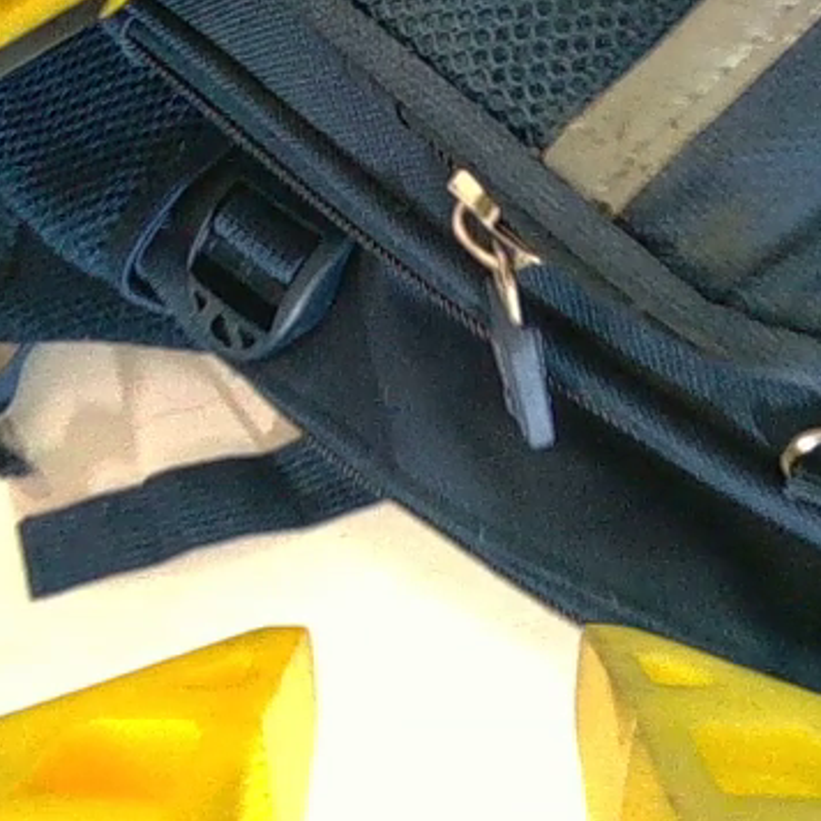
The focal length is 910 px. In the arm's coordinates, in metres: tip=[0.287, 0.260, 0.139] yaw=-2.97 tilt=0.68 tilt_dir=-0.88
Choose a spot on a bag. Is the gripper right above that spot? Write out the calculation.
Bag: at (665, 178)
Going straight down, the gripper lands at: (647, 552)
Gap right in the image ≈ 0.023 m
Gap up in the image ≈ 0.051 m
Image right, in the arm's axes = (cos(yaw), sin(yaw)) = (cos(-2.97), sin(-2.97)) = (-0.985, -0.171)
Image up, in the arm's axes = (-sin(yaw), cos(yaw)) = (0.171, -0.985)
Move = gap right · image right + gap up · image up = 0.023 · (-0.985, -0.171) + 0.051 · (0.171, -0.985) = (-0.014, -0.054) m
Goal = tip + move = (0.287, 0.260) + (-0.014, -0.054) = (0.273, 0.206) m
Length of the move = √((-0.014)² + (-0.054)²) = 0.056 m
Lined up (within 0.02 m)? 0.056 ≥ 0.02, so no
